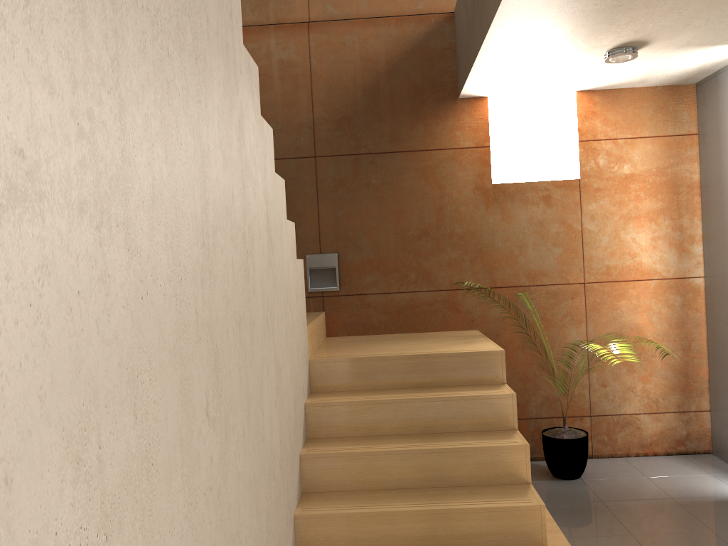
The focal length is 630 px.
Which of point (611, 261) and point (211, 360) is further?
point (611, 261)

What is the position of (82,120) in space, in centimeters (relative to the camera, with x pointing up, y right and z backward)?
(23, -42, -94)

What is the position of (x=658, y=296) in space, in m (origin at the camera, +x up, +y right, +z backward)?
(-0.16, 2.02, -4.31)

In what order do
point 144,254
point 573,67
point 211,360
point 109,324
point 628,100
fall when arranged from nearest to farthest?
point 109,324, point 144,254, point 211,360, point 573,67, point 628,100

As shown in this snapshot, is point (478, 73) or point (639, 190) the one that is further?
point (639, 190)

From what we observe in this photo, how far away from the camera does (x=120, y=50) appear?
1097mm

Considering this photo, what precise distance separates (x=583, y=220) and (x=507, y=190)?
1.81ft

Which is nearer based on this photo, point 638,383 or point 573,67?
point 573,67

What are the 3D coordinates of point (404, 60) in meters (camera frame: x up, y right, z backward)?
(1.47, 0.28, -4.34)

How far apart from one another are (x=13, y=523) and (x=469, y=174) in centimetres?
391

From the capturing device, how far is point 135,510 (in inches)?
41.7

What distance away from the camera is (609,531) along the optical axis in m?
3.21

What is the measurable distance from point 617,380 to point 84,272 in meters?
4.09

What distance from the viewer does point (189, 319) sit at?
1.40 metres

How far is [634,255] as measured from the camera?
170 inches

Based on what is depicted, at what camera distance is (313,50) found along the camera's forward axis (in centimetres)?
436

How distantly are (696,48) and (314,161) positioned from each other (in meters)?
2.41

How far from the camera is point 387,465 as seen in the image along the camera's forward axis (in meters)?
2.89

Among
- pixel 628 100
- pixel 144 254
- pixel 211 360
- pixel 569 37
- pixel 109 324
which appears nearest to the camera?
pixel 109 324

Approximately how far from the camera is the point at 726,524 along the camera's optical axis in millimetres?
3219

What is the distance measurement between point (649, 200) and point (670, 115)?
1.94ft

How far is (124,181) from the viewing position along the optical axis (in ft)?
3.55

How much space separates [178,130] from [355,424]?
208 centimetres
